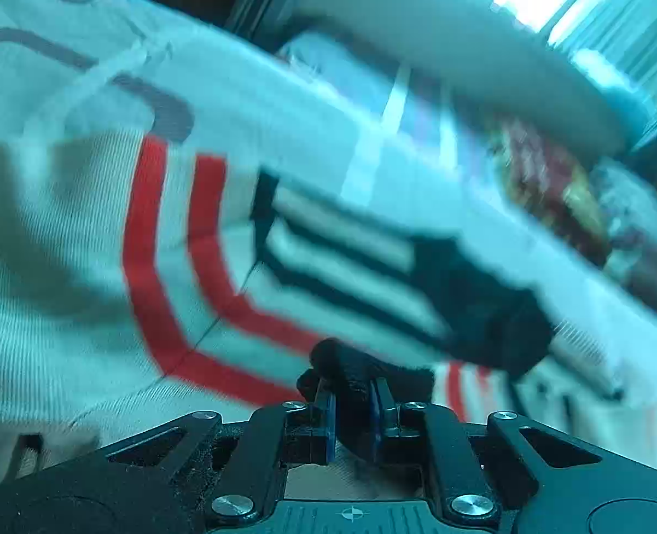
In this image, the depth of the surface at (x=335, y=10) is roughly 1.473 m.
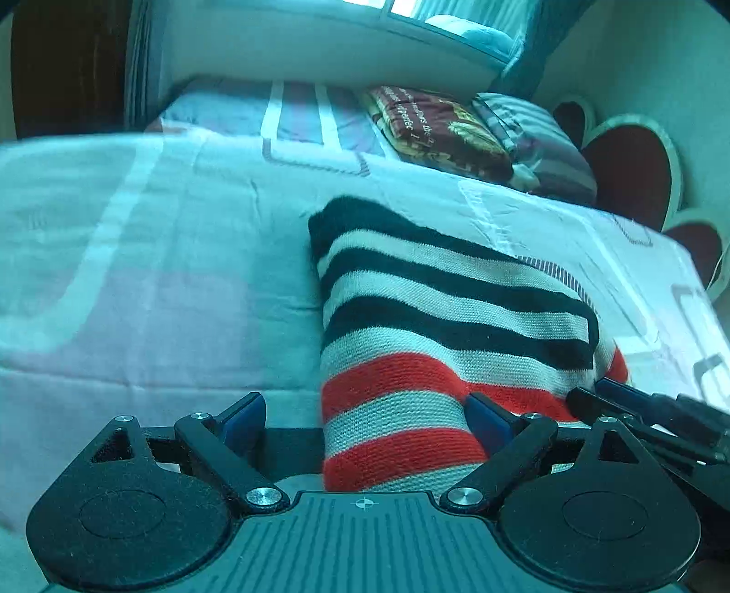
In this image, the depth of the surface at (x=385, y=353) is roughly 0.136 m.
